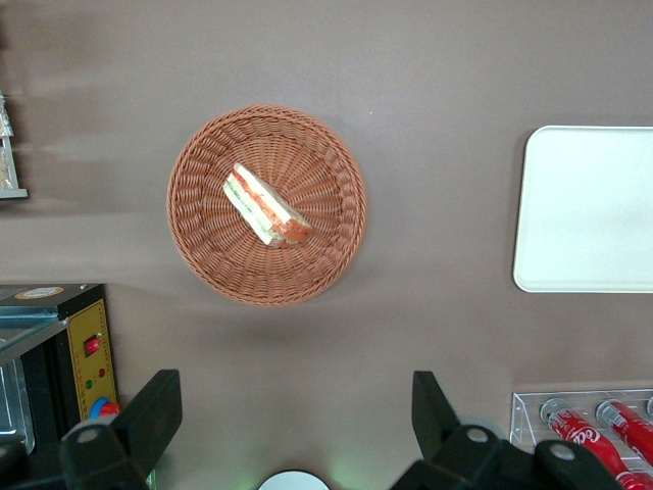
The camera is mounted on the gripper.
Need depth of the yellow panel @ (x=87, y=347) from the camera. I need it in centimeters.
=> 59.3 cm.
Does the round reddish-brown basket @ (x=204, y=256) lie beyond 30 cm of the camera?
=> Yep.
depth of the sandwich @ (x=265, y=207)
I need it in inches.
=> 20.7 in.
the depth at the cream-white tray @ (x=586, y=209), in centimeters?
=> 63.2 cm.
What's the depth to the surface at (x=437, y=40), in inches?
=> 23.1 in.
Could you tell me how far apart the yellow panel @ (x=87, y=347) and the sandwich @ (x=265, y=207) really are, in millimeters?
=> 353 mm.
